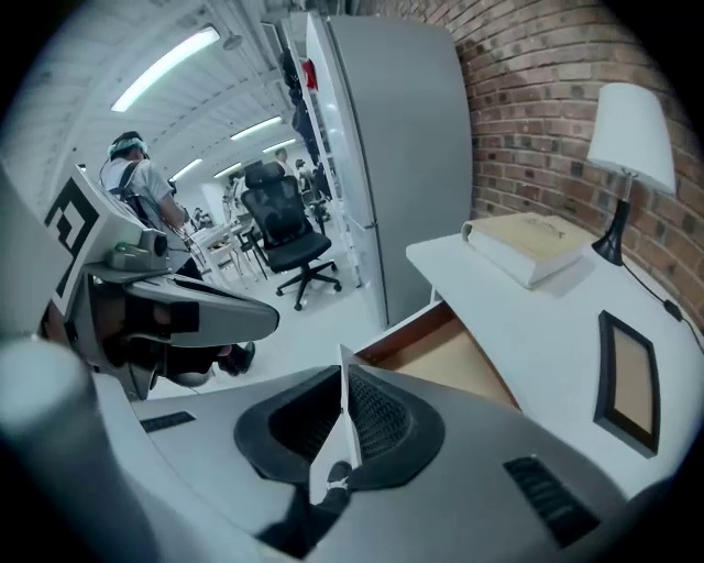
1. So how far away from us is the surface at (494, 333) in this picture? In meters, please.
0.145
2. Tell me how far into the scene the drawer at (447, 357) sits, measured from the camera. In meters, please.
0.353
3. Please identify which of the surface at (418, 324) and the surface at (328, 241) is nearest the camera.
surface at (418, 324)
